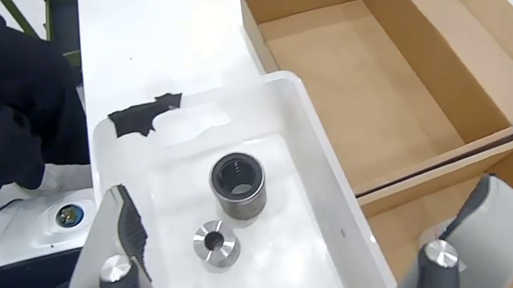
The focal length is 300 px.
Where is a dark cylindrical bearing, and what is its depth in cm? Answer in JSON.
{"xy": [237, 175], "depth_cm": 30.5}
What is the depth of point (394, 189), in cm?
27.3
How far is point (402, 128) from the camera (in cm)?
37.5
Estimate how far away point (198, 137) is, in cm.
32.6
